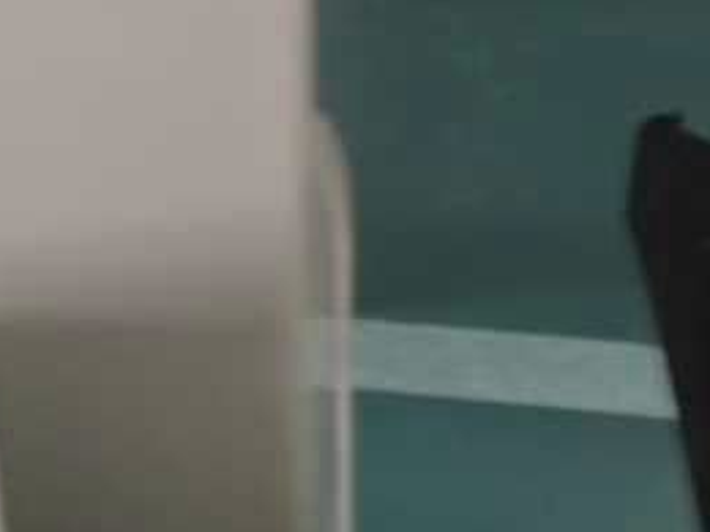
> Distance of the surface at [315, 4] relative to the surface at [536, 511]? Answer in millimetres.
82 mm
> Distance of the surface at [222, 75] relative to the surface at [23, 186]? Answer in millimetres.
11 mm
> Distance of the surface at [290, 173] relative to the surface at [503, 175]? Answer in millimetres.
146 mm
